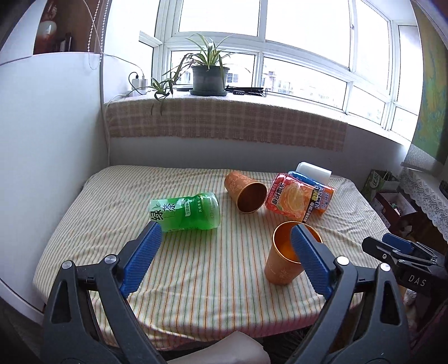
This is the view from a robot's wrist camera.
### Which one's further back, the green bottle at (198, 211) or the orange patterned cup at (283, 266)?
green bottle

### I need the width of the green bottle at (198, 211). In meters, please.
0.05

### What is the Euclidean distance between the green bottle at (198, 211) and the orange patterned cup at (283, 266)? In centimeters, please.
16

